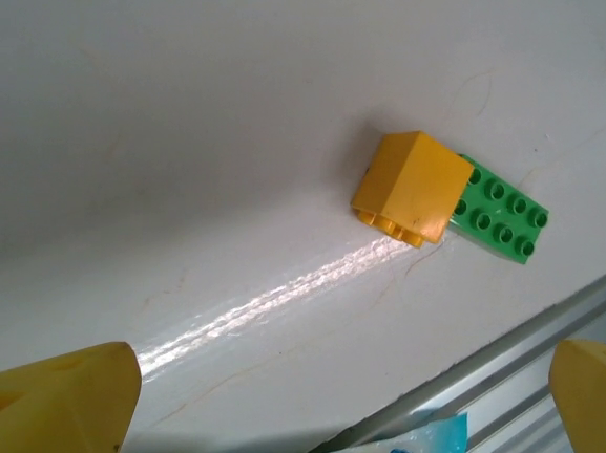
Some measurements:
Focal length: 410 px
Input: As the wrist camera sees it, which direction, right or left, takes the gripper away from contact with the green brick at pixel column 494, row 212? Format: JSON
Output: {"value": "left"}
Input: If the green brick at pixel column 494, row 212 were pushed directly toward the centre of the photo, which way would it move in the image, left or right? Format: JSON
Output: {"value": "left"}
